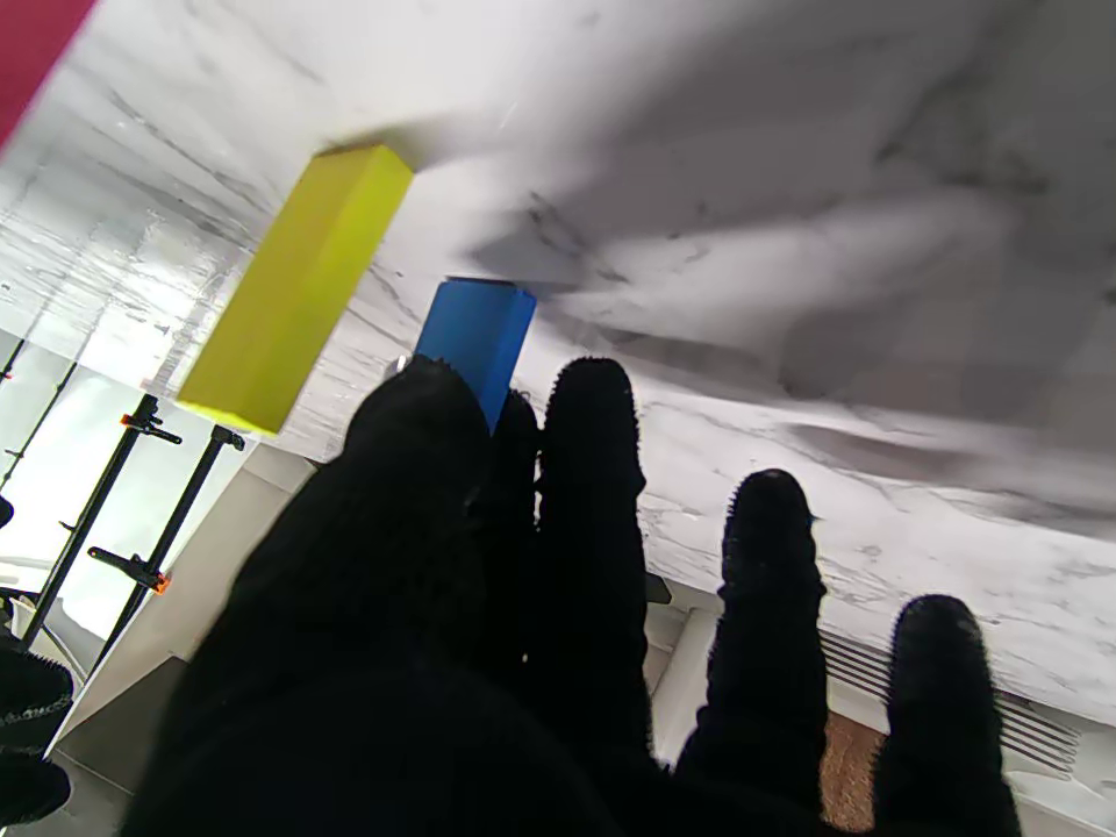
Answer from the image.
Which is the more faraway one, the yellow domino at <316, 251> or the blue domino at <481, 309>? blue domino
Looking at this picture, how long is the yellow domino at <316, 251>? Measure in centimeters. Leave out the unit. 4.3
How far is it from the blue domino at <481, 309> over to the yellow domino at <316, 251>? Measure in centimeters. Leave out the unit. 3.5
